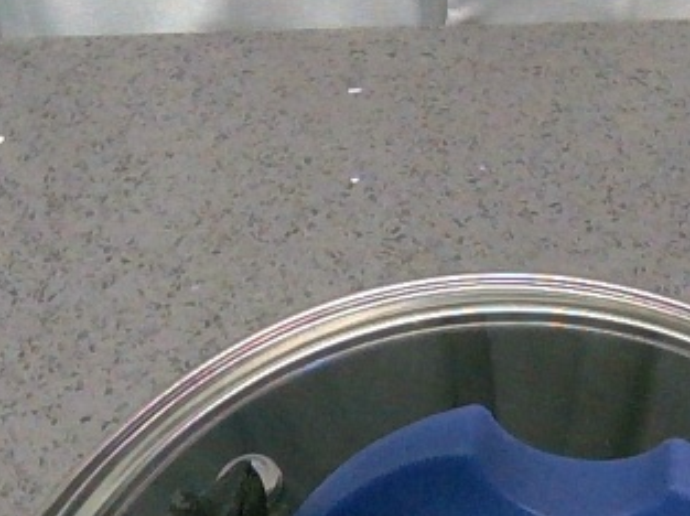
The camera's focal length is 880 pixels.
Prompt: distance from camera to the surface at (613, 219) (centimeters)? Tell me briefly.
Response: The surface at (613, 219) sits about 30.3 cm away.

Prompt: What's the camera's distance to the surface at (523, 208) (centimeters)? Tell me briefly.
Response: Approximately 30.9 cm.

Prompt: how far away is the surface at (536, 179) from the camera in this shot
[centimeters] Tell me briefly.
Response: Approximately 31.8 cm.

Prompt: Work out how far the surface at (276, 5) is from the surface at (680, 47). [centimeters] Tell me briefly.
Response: Roughly 17.0 cm.

